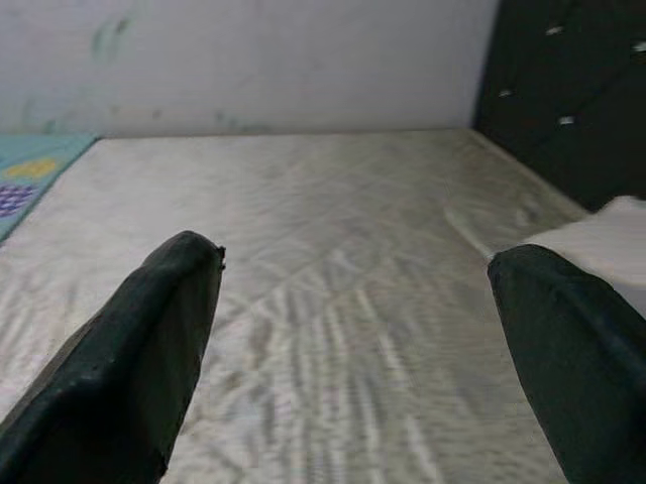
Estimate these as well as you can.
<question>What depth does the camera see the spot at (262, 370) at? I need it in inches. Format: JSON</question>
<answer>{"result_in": 22.4}</answer>
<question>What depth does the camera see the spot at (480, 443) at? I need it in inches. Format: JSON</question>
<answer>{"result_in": 19.5}</answer>
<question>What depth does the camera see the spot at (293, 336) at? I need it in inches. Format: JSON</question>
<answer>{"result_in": 24.5}</answer>
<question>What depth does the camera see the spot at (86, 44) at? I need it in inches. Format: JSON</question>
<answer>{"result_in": 44.4}</answer>
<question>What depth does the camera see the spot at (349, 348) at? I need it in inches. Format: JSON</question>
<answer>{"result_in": 23.9}</answer>
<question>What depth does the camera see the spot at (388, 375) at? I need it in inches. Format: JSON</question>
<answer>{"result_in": 22.4}</answer>
